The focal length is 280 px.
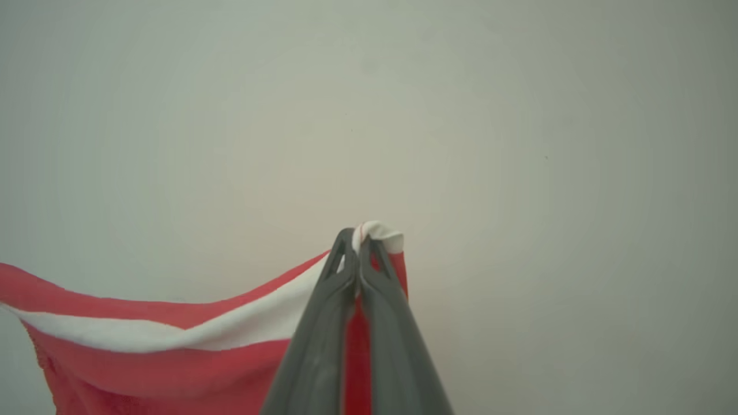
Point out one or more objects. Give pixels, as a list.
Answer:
- garment (145, 352)

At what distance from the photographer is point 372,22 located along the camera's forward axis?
0.34m

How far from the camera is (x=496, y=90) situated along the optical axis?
12.51 inches

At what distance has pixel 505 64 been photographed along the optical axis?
12.26 inches

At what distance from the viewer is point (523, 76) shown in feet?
1.01

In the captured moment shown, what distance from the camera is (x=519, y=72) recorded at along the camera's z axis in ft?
1.02

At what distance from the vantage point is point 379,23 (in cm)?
33.6
